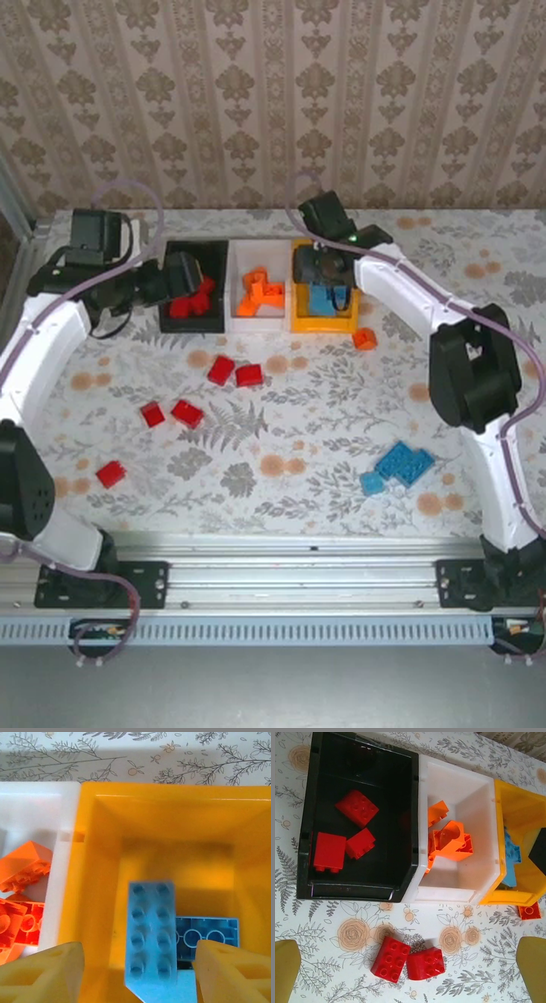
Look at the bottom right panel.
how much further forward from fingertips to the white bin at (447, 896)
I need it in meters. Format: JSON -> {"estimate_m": 0.18}
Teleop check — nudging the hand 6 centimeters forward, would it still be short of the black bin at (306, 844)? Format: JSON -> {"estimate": true}
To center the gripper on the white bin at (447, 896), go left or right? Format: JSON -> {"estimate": "right"}
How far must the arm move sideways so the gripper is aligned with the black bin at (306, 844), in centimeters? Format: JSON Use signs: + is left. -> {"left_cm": 9}
